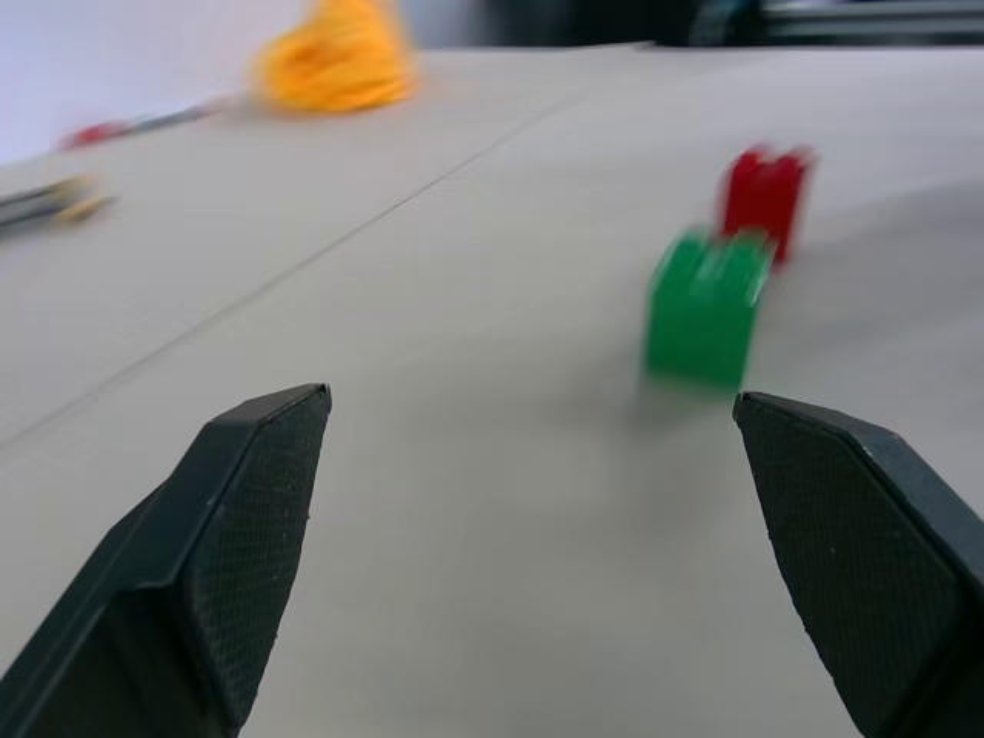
[request] Width of the green cube greater than 2 inches? Write 1 for yes and 0 for no.
[reply] 0
[request] depth of the green cube
In inches, please. A rough figure will do.
[reply] around 8 inches
